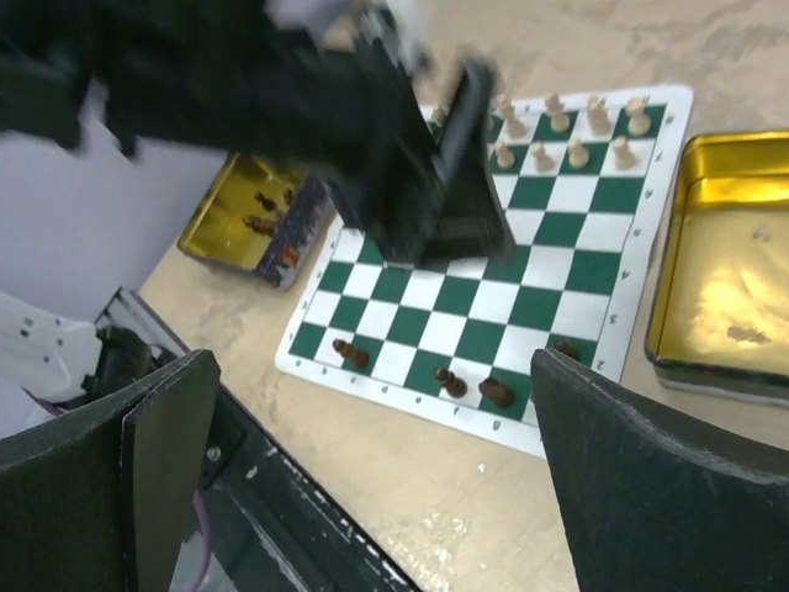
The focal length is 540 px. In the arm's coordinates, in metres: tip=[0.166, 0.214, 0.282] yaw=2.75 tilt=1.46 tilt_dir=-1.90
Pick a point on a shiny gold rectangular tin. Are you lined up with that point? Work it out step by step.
Shiny gold rectangular tin: pixel (773, 295)
Going straight down, the gripper lands at: (596, 511)
Error right in the picture ≈ 0.139 m
Error up in the picture ≈ 0.120 m
Picture right, in the arm's axes = (cos(yaw), sin(yaw)) = (cos(2.75), sin(2.75)) = (-0.924, 0.382)
Picture up, in the arm's axes = (-sin(yaw), cos(yaw)) = (-0.382, -0.924)
Move = error right × picture right + error up × picture up = 0.139 × (-0.924, 0.382) + 0.120 × (-0.382, -0.924) = (-0.174, -0.058) m
Goal = tip + move = (0.166, 0.214) + (-0.174, -0.058) = (-0.008, 0.156) m
Distance to move = √((-0.174)² + (-0.058)²) = 0.183 m
Lined up (within 0.02 m)? 0.183 ≥ 0.02, so no
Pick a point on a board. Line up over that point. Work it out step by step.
Board: pixel (465, 315)
Going straight down, the gripper lands at: (596, 511)
Error right in the picture ≈ -0.075 m
Error up in the picture ≈ 0.169 m
Picture right, in the arm's axes = (cos(yaw), sin(yaw)) = (cos(2.75), sin(2.75)) = (-0.924, 0.382)
Picture up, in the arm's axes = (-sin(yaw), cos(yaw)) = (-0.382, -0.924)
Move = error right × picture right + error up × picture up = -0.075 × (-0.924, 0.382) + 0.169 × (-0.382, -0.924) = (0.005, -0.185) m
Goal = tip + move = (0.166, 0.214) + (0.005, -0.185) = (0.171, 0.029) m
Distance to move = √(0.005² + (-0.185)²) = 0.185 m
Lined up already (within 0.02 m)? 0.185 ≥ 0.02, so no
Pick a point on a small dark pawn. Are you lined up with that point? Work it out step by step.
Small dark pawn: pixel (454, 385)
Going straight down, the gripper lands at: (596, 511)
Error right in the picture ≈ -0.083 m
Error up in the picture ≈ 0.100 m
Picture right, in the arm's axes = (cos(yaw), sin(yaw)) = (cos(2.75), sin(2.75)) = (-0.924, 0.382)
Picture up, in the arm's axes = (-sin(yaw), cos(yaw)) = (-0.382, -0.924)
Move = error right × picture right + error up × picture up = -0.083 × (-0.924, 0.382) + 0.100 × (-0.382, -0.924) = (0.038, -0.124) m
Goal = tip + move = (0.166, 0.214) + (0.038, -0.124) = (0.204, 0.090) m
Distance to move = √(0.038² + (-0.124)²) = 0.130 m
Lined up (within 0.02 m)? 0.130 ≥ 0.02, so no
